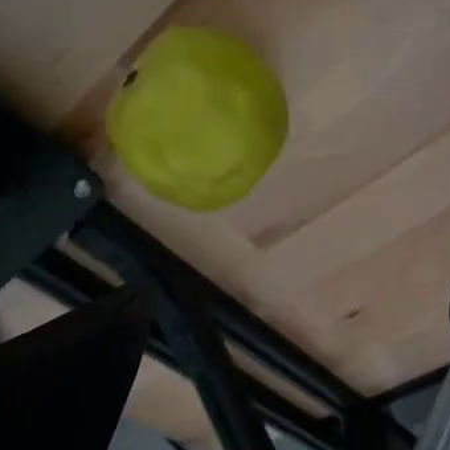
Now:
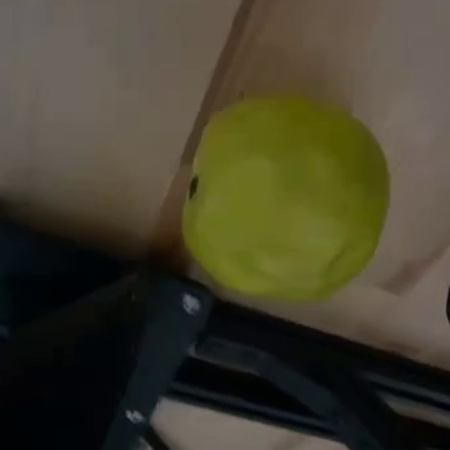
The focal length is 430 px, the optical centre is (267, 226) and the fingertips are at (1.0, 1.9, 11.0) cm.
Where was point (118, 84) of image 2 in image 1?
out of view
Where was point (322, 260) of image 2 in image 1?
[218, 167]
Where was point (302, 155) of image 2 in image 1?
[228, 82]
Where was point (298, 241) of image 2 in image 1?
[204, 148]
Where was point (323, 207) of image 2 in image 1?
[231, 127]
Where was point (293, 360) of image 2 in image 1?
[153, 273]
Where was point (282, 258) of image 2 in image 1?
[186, 157]
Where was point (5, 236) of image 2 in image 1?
out of view
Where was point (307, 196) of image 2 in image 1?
[223, 115]
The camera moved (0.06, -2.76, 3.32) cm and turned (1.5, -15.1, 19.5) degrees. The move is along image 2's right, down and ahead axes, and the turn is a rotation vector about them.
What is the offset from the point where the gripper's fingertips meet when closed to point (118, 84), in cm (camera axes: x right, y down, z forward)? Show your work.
In image 1: out of view, so can't triangulate
Depth by eye ≈ 16.9 cm
Right of the camera = (x - centre x) × depth / focal length = (118 - 267) × 16.9 / 430 = -5.9 cm
Down from the camera = (y - centre y) × depth / focal length = (84 - 226) × 16.9 / 430 = -5.6 cm
From the fingertips = (right, down, depth) - fingertips = (-5.9, -5.6, 16.9) - (1.0, 1.9, 11.0) = (-6.9, -7.5, 5.9) cm
Between the fingers? no
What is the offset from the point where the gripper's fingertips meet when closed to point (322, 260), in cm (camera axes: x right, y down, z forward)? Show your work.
In image 1: (218, 167)
Lens distortion: small
Corrected for the turn = (218, 167) rotated by (-1.5, 15.1, -19.5) degrees = (315, 179)
Parallax in y = 179 - 260 = -81 px
Pixels from centre = 179 - 226 = -47 px
Depth = (focal length × move down - pixels from centre × move ahead) / parallax = (430 × (-2.76) - (-47) × 3.32) / (-81) = (-1186.8 - (-156.04)) / (-81) = -1030.76 / (-81) = 12.7 cm
Right of the camera = (x - centre x) × depth / focal length = (322 - 267) × 12.7 / 430 = 1.6 cm
Down from the camera = (y - centre y) × depth / focal length = (260 - 226) × 12.7 / 430 = 1.0 cm
From the fingertips = (right, down, depth) - fingertips = (1.6, 1.0, 12.7) - (1.0, 1.9, 11.0) = (0.6, -0.9, 1.7) cm
Between the fingers? no
